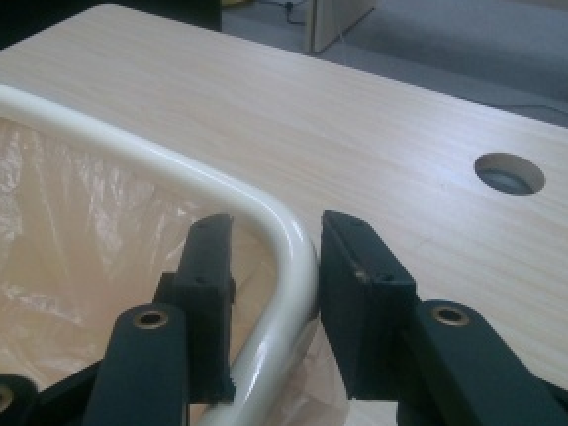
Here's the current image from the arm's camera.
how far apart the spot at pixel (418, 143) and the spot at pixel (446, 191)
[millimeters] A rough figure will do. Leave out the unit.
57
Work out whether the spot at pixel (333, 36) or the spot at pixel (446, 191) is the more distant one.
spot at pixel (333, 36)
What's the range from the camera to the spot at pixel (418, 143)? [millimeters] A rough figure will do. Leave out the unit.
374
